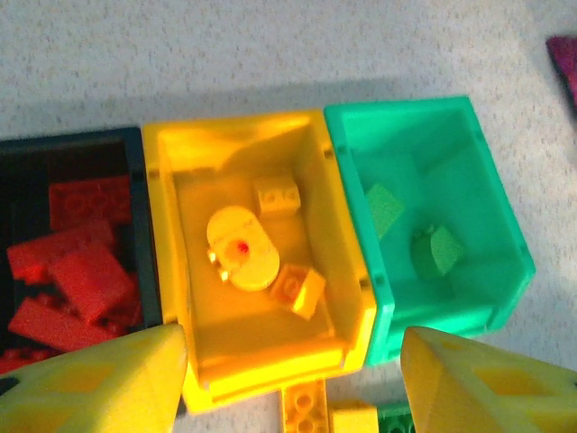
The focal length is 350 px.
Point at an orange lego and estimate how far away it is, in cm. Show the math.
Location: (299, 286)
Edge pixels: (288, 307), (310, 268)
Span in the image = √((310 − 288)² + (307 − 268)²) = 45 px
Physical span ≈ 3.1 cm
Depth = focal length × physical span / span in the image = 350 × 3.1 / 45 = 24.1 cm
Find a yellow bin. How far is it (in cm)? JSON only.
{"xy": [251, 347], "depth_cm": 26.2}
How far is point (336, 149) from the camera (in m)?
0.237
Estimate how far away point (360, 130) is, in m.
0.269
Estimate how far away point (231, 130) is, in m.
0.229
